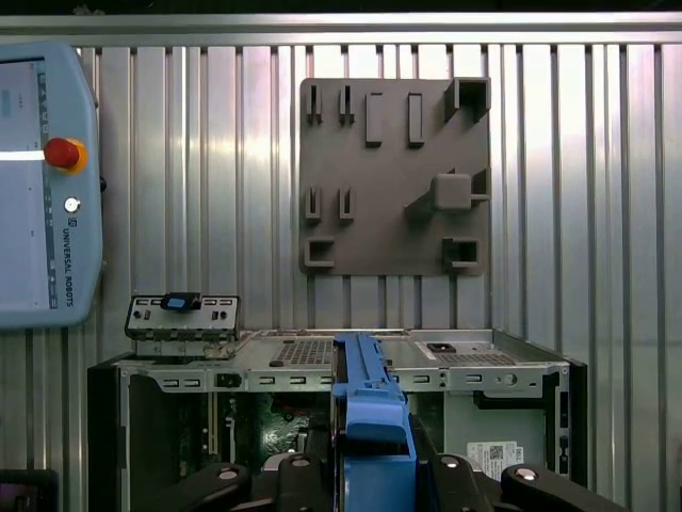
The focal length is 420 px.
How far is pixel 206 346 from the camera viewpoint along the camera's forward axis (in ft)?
1.132

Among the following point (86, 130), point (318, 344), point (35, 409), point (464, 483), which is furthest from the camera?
point (35, 409)

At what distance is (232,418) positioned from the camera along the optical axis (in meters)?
0.390

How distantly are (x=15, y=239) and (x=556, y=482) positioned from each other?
519mm

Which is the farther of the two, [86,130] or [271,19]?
[271,19]

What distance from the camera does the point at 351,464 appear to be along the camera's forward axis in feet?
0.374

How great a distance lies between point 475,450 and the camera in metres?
0.314

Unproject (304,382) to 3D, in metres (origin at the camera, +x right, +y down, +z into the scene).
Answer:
(-0.026, 0.086, 0.299)

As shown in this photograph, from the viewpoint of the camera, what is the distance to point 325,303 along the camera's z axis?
0.470 m

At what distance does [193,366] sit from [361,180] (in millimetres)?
261

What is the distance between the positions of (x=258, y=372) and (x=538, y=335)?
0.332 metres

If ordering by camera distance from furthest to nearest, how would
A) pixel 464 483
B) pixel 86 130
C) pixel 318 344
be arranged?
pixel 86 130 > pixel 318 344 > pixel 464 483

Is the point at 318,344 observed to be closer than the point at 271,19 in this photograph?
Yes

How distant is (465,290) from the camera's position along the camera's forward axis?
1.548 feet

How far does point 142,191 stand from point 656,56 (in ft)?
1.992

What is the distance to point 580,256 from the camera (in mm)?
476

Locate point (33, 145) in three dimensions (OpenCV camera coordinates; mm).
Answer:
(-320, -120, 433)

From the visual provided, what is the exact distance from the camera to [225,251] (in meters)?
0.470

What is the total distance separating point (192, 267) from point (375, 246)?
0.673 feet

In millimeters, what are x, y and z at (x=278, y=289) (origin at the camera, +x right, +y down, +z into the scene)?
(-70, 31, 470)

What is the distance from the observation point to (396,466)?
114mm

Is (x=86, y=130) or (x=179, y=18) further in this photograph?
(x=179, y=18)

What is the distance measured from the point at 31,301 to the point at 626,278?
2.127ft
